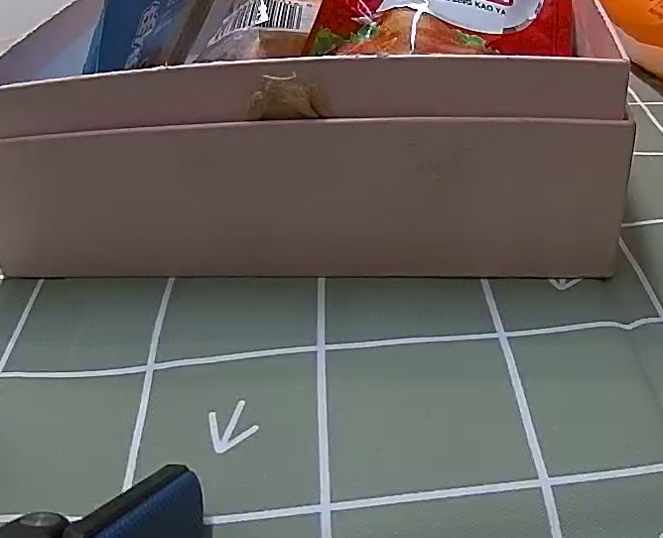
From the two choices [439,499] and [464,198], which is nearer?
[439,499]

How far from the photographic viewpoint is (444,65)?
181mm

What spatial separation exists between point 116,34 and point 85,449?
13.1 centimetres

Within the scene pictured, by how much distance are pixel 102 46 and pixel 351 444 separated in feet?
0.496

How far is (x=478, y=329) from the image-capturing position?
196 millimetres

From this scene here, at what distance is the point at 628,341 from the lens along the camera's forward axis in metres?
0.185

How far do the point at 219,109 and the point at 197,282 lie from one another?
0.187 feet

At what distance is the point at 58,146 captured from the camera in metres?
0.207

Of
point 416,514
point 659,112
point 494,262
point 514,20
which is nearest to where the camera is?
point 416,514

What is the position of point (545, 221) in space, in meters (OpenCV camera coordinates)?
(0.059, -0.013, 0.200)

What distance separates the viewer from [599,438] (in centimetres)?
16.0

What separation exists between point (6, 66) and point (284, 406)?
0.152 meters

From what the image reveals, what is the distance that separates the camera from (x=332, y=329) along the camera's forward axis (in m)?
0.202

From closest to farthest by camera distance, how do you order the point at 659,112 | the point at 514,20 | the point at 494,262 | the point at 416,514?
1. the point at 416,514
2. the point at 494,262
3. the point at 514,20
4. the point at 659,112

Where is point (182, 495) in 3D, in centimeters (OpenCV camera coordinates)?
(-2.9, 4.3, 13.5)

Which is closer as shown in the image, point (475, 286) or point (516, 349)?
point (516, 349)

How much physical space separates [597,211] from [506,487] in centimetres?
8.6

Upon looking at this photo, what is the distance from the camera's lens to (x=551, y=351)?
18.5 cm

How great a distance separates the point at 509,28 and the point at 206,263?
0.128 meters

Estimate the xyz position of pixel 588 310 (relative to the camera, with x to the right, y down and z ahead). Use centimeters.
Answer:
(7.1, 1.1, 19.8)

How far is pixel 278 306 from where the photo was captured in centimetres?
21.2

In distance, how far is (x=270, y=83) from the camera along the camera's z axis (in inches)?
7.44

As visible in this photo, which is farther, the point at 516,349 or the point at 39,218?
the point at 39,218
